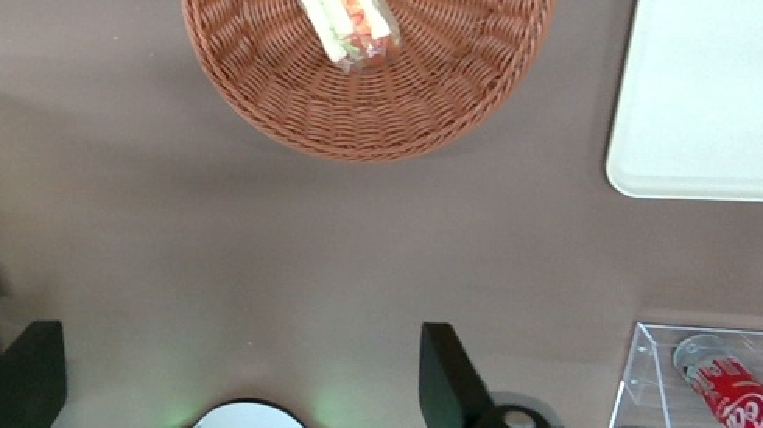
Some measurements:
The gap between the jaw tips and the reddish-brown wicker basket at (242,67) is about 38.1 centimeters.
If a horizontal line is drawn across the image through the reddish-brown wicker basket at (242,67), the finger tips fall below it.
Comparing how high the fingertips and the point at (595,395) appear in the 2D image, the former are higher.
